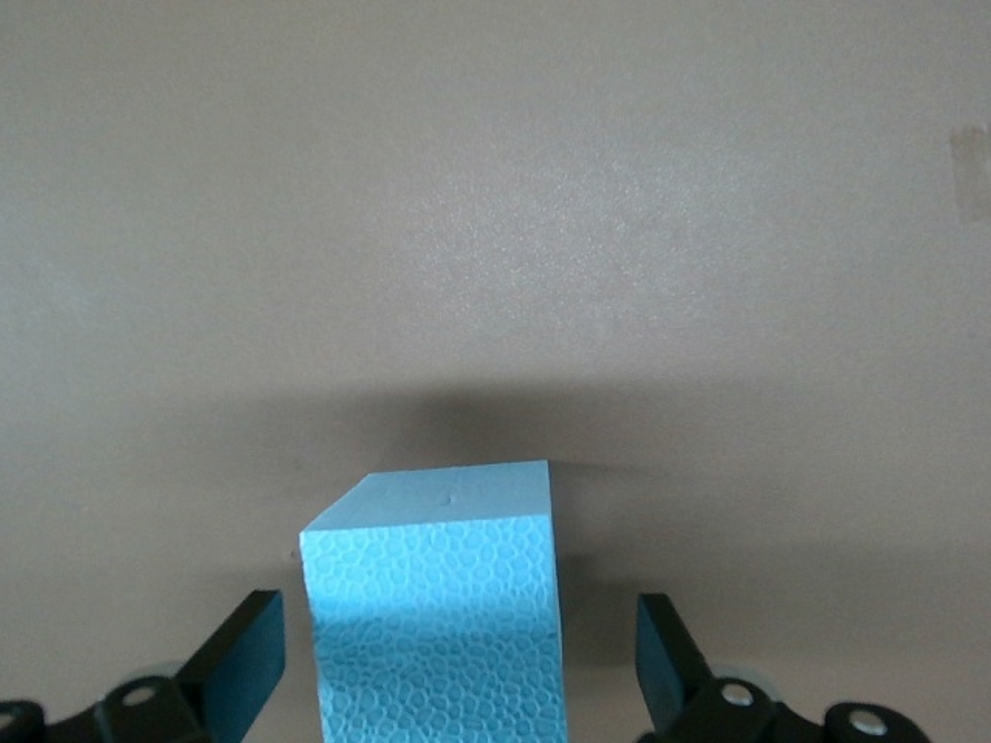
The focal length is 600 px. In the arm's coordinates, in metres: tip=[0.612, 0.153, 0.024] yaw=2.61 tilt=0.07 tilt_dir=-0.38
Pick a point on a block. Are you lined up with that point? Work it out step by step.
Block: pixel (442, 612)
Where the gripper would land: (462, 605)
Error right in the picture ≈ 0.000 m
Error up in the picture ≈ 0.015 m
Picture right, in the arm's axes = (cos(yaw), sin(yaw)) = (cos(2.61), sin(2.61)) = (-0.862, 0.507)
Picture up, in the arm's axes = (-sin(yaw), cos(yaw)) = (-0.507, -0.862)
Move = error right · picture right + error up · picture up = 0.000 · (-0.862, 0.507) + 0.015 · (-0.507, -0.862) = (-0.008, -0.013) m
New position = tip + move = (0.612, 0.153) + (-0.008, -0.013) = (0.604, 0.140) m
Distance to move = √((-0.008)² + (-0.013)²) = 0.015 m
Lined up (within 0.02 m)? 0.015 < 0.02, so yes
